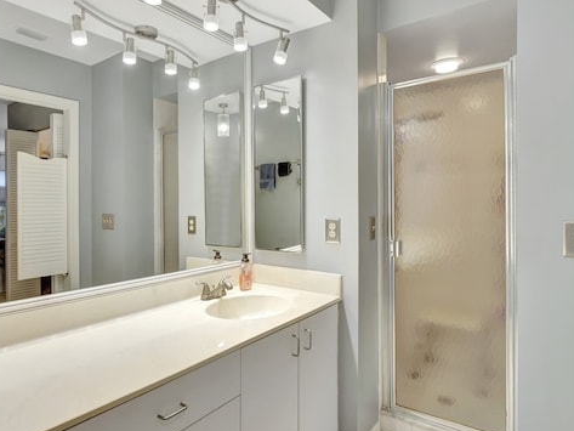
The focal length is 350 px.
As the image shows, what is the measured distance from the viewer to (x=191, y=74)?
1.79m

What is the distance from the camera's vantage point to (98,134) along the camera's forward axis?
1327mm

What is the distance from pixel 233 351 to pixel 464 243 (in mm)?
1367

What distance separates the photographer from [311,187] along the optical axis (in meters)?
1.88

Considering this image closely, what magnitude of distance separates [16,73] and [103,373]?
100cm

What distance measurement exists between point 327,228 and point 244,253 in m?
0.52

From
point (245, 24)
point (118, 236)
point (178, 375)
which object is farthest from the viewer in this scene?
point (245, 24)

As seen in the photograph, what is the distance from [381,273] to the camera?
2015 millimetres

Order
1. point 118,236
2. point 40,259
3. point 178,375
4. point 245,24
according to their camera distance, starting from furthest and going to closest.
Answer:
point 245,24 → point 118,236 → point 40,259 → point 178,375

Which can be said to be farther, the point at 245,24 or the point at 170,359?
the point at 245,24

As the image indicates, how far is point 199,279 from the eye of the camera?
5.75 ft

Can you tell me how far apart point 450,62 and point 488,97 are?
82 centimetres

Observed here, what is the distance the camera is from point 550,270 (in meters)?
1.30

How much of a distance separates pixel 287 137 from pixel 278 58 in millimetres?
408

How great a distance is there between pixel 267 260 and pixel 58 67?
1.36m

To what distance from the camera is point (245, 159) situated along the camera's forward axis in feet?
6.75

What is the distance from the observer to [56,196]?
3.96 ft

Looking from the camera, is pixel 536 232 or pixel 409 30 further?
pixel 409 30

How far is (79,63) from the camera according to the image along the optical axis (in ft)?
4.15

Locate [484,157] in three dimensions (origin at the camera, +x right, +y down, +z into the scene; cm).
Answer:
(99, -30, 184)

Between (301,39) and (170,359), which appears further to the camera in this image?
(301,39)

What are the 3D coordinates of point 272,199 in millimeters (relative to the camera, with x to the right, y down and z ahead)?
(-91, -92, 2002)

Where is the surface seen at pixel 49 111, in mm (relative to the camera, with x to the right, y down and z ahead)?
(-857, -376, 1178)
